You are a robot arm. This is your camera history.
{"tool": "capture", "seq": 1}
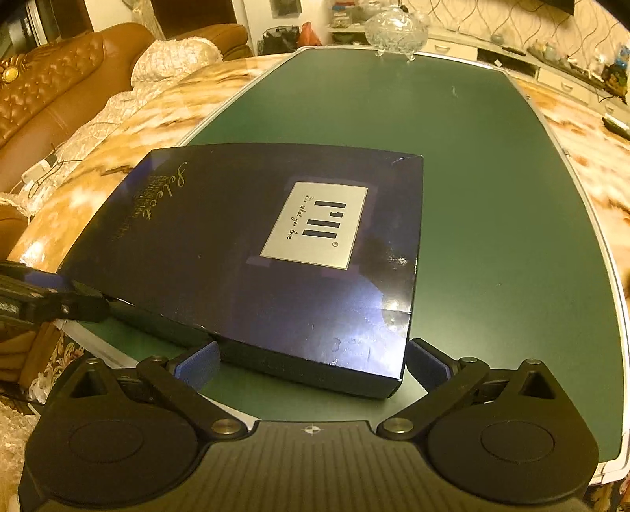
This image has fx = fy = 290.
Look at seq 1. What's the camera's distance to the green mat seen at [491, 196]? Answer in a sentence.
By my estimate, the green mat seen at [491, 196] is 9.8 inches from the camera.
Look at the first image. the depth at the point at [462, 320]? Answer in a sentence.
The range from the camera to the point at [462, 320] is 7.2 inches.
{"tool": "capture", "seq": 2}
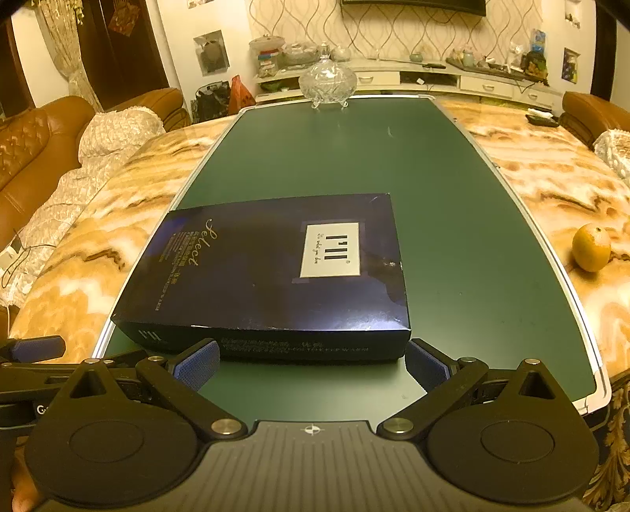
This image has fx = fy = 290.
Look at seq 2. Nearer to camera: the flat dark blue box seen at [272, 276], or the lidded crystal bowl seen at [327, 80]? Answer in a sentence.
Between the flat dark blue box seen at [272, 276] and the lidded crystal bowl seen at [327, 80], the one that comes first in depth is the flat dark blue box.
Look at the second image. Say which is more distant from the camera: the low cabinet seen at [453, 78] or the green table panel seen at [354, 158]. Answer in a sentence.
When the low cabinet seen at [453, 78] and the green table panel seen at [354, 158] are compared by camera distance, the farther is the low cabinet.
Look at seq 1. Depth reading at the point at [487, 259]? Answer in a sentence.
The distance from the camera to the point at [487, 259] is 8.2 inches.
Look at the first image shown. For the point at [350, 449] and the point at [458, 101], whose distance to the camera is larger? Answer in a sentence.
Given the point at [350, 449] and the point at [458, 101], the farther one from the lens is the point at [458, 101].
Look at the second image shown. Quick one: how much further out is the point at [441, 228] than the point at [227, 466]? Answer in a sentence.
The depth gap between the point at [227, 466] and the farther point at [441, 228] is 11.5 inches.
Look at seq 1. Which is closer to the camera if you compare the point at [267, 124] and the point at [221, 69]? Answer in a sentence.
Checking the point at [267, 124] against the point at [221, 69], the one with less depth is the point at [267, 124].
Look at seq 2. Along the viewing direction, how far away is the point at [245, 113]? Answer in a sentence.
The range from the camera to the point at [245, 113] is 29.1 inches.
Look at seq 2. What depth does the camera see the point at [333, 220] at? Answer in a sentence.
Seen from the camera, the point at [333, 220] lies at a depth of 10.9 inches.
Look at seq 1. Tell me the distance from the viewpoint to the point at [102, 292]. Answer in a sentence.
By my estimate, the point at [102, 292] is 6.0 inches from the camera.
